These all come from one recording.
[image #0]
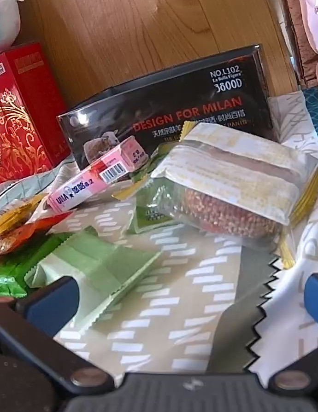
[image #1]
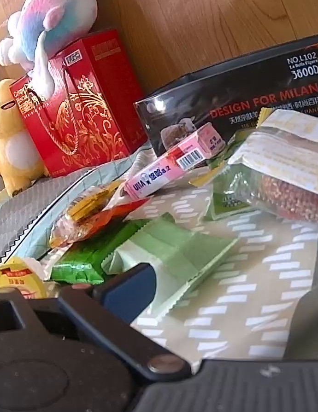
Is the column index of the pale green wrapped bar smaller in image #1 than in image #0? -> no
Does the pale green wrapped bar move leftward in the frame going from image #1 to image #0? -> yes
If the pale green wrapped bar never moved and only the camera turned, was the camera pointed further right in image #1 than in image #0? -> no
